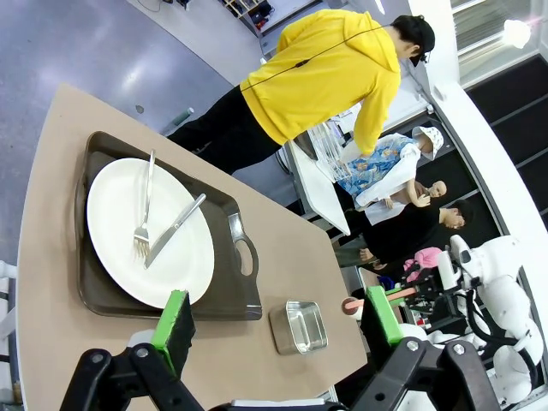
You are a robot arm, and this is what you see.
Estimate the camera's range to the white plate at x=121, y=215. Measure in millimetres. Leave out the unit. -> 422
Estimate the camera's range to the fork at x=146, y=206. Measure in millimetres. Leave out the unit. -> 463
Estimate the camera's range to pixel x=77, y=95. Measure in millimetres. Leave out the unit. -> 441
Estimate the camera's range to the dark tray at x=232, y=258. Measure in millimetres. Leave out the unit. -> 649
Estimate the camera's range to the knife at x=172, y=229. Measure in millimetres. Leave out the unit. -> 502
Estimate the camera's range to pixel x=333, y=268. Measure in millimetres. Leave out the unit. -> 1218
